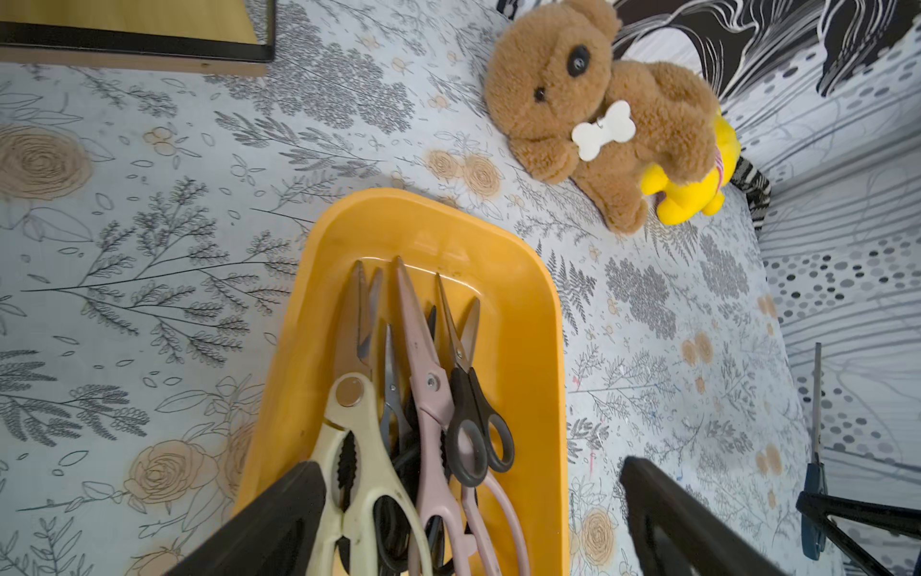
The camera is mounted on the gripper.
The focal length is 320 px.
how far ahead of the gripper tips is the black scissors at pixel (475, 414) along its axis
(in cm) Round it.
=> 9
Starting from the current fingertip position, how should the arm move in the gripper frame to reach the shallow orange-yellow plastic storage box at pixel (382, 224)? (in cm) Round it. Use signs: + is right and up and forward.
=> (-5, 3, 14)
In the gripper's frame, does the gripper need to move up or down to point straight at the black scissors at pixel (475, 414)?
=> down
